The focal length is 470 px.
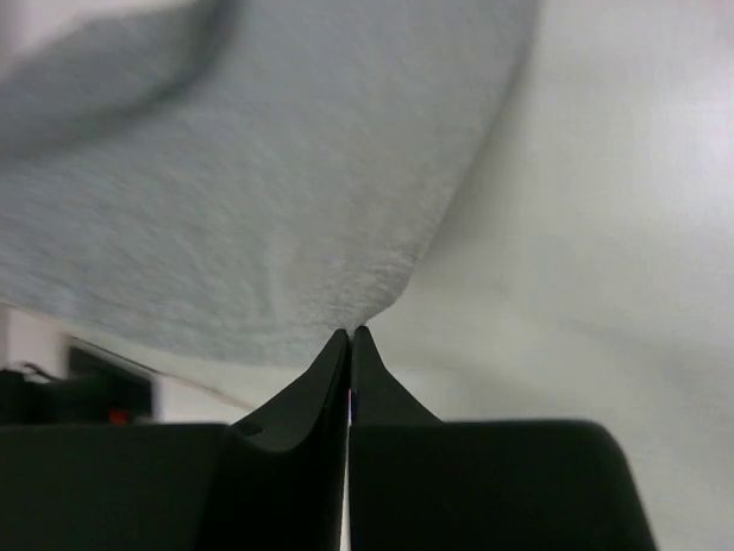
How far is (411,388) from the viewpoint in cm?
26.6

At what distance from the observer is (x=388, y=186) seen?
0.839 feet

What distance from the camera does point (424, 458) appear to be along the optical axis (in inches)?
1.26

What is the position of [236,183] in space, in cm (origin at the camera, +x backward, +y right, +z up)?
(-29.9, -8.3, 5.8)

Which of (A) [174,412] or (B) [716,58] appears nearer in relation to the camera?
(B) [716,58]

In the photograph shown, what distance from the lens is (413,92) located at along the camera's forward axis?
248 mm

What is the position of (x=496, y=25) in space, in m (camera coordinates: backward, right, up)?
(-0.224, 0.063, 0.120)

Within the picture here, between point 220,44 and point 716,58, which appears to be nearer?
point 716,58

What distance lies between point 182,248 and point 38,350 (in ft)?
1.298

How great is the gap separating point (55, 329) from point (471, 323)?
0.505m

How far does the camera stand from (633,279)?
199 mm

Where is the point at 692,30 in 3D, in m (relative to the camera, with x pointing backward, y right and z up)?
(-0.182, 0.128, 0.096)

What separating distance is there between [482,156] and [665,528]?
0.609 ft

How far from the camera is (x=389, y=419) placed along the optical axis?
7.9cm

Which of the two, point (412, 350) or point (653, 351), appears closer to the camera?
point (653, 351)

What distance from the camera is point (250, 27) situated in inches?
11.83

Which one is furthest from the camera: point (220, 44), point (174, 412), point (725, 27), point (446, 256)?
point (174, 412)

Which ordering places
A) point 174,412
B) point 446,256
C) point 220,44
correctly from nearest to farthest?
1. point 446,256
2. point 220,44
3. point 174,412

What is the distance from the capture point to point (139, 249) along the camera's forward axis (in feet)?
0.985

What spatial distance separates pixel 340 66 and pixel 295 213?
8.9cm

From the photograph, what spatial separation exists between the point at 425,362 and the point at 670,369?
4.57 inches

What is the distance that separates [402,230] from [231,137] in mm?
136

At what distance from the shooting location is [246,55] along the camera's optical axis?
302mm
